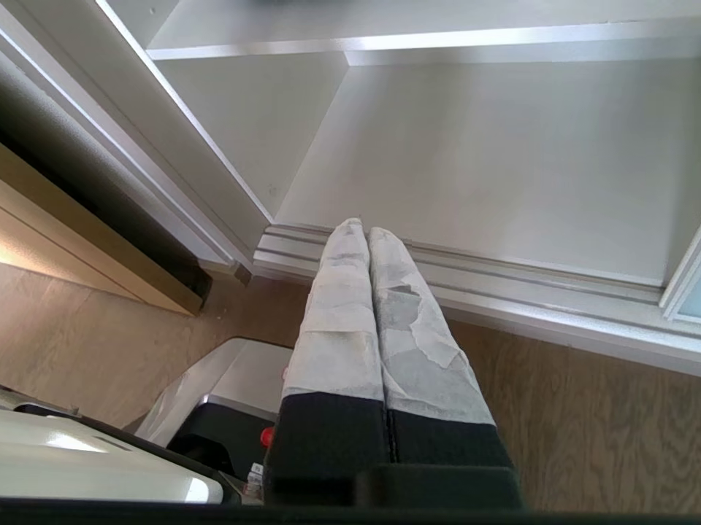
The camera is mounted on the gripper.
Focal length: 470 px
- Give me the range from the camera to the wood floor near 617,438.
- It's about 76.2 cm away.
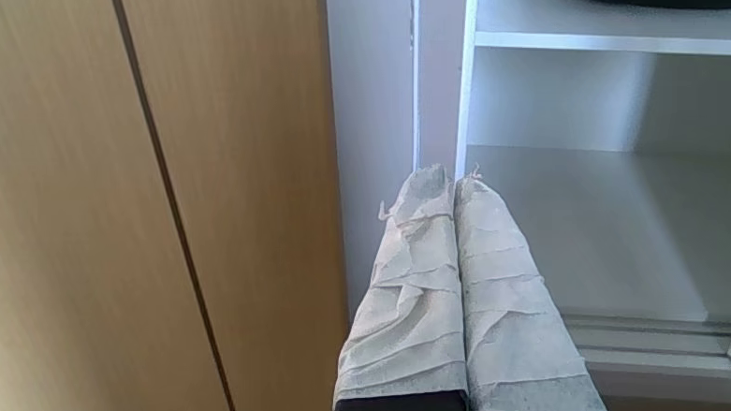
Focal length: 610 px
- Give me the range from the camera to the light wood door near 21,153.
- It's about 59.0 cm away.
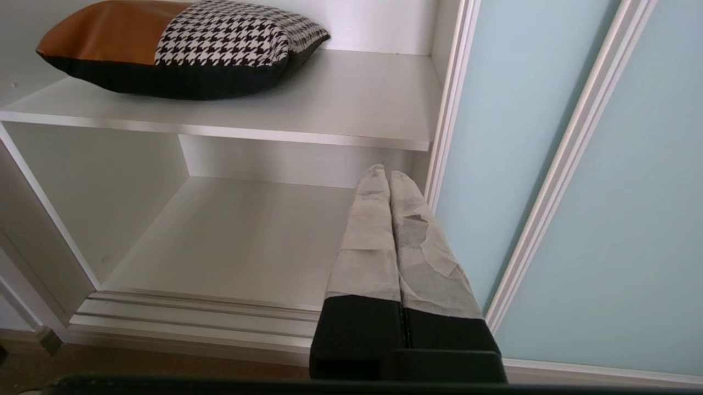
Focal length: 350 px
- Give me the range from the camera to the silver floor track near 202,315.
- It's about 83.5 cm away.
